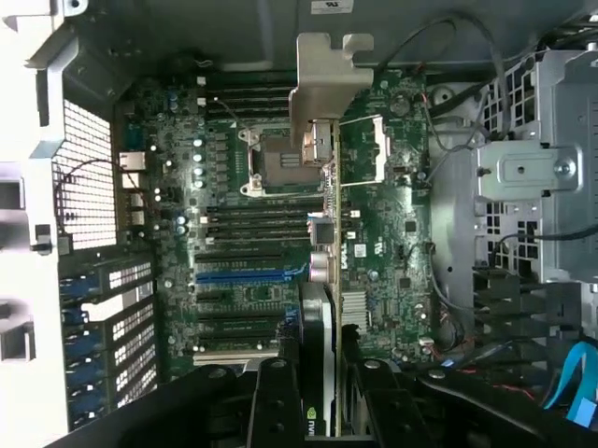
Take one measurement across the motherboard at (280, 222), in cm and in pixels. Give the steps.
True size ≈ 29.6 cm
Endpoints: (139, 229), (429, 215)
Size in pixels = sqrt((429 - 139)^2 + (229 - 215)^2) = 290 px
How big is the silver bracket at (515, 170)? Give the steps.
True size ≈ 8.9 cm
Endpoints: (475, 172), (580, 167)
Size in pixels = sqrt((580 - 475)^2 + (172 - 167)^2) = 105 px
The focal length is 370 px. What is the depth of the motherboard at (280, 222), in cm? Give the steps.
Depth = focal length * true size / size in pixels = 370 * 29.6 / 290 = 37.8 cm
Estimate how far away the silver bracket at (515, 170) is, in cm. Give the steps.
Depth = focal length * true size / size in pixels = 370 * 8.9 / 105 = 31.4 cm
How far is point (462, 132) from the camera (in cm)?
39.2
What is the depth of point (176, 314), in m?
0.377
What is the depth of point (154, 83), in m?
0.370
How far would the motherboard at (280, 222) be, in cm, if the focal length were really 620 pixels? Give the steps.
Depth = focal length * true size / size in pixels = 620 * 29.6 / 290 = 63.3 cm
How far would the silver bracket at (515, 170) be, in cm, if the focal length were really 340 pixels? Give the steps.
Depth = focal length * true size / size in pixels = 340 * 8.9 / 105 = 28.8 cm
